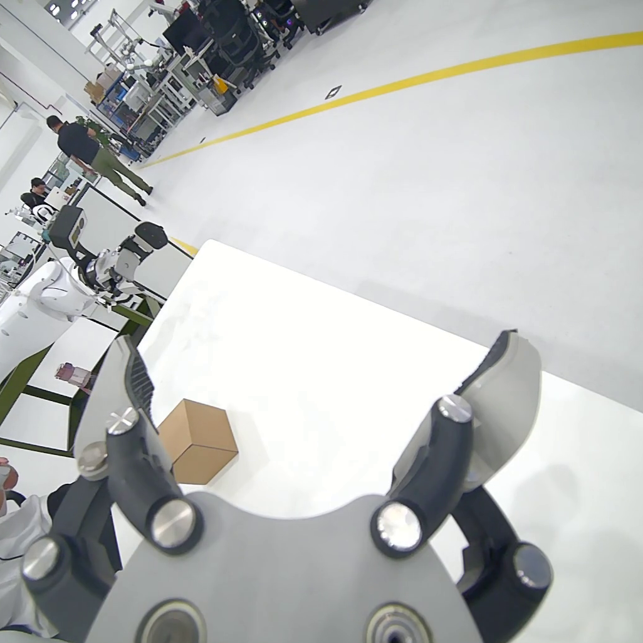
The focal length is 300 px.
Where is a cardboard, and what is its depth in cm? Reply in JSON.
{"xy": [195, 435], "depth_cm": 40.2}
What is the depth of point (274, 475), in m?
0.374
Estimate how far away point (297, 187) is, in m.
1.855
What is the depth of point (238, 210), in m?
2.149
